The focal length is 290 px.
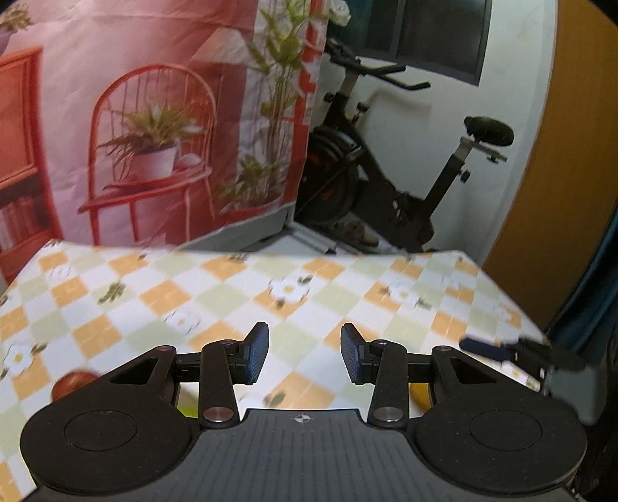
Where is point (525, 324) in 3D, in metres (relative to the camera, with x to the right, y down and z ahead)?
(0.403, 0.116, 0.400)

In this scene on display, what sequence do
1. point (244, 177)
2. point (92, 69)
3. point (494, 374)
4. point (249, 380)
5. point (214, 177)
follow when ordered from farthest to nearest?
1. point (244, 177)
2. point (214, 177)
3. point (92, 69)
4. point (249, 380)
5. point (494, 374)

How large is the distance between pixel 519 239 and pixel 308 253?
94.2 centimetres

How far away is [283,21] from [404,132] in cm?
80.8

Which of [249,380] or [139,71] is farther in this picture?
[139,71]

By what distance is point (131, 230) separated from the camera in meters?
0.75

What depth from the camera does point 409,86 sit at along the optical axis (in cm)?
110.8

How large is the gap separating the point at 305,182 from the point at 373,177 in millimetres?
355

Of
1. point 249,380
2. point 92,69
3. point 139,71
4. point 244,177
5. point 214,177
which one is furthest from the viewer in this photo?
point 244,177

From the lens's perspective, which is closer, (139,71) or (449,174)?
(139,71)

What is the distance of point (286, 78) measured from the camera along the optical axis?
3.074 ft

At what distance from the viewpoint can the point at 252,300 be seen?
1.245ft

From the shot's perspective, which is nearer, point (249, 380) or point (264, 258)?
point (249, 380)

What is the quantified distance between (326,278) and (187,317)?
0.21m

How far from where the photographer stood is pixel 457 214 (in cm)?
128.8

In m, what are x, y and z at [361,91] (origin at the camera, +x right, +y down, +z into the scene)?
(0.314, -0.905, 1.329)

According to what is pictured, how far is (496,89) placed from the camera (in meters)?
0.92

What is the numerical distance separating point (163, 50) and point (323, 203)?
1015 millimetres

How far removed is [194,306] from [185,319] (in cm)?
2.4

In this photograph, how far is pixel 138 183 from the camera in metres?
0.70

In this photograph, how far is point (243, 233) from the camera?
1.18 meters

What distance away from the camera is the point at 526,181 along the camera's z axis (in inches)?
23.88

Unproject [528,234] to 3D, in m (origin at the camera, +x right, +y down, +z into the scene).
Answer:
(0.653, -0.077, 0.647)
